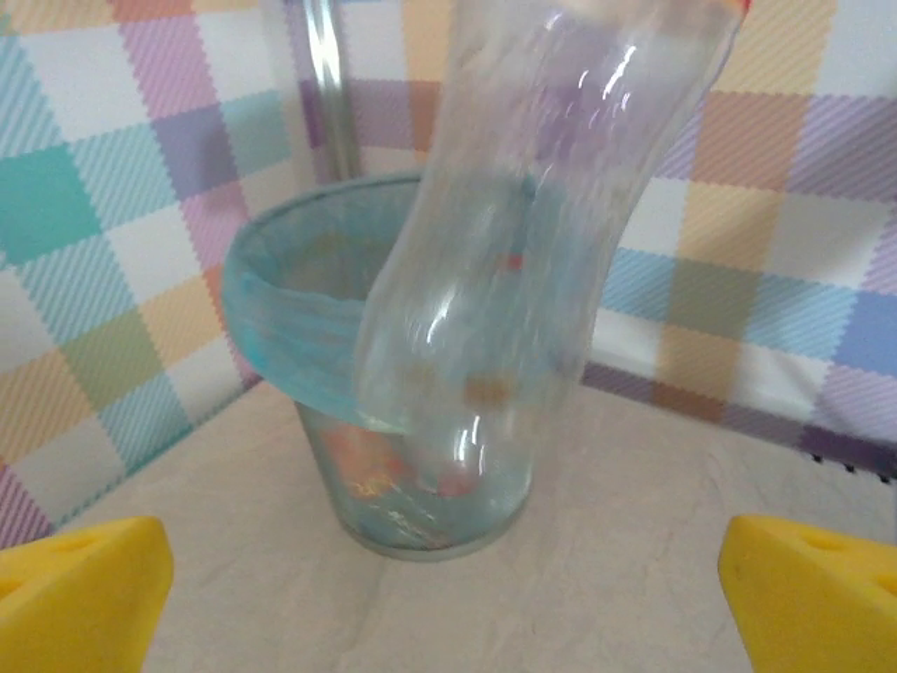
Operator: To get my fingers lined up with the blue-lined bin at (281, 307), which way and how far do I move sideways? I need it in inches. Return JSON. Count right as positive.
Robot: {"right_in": -3.9}
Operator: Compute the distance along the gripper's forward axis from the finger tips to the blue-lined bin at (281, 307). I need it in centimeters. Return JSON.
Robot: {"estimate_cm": 24.5}
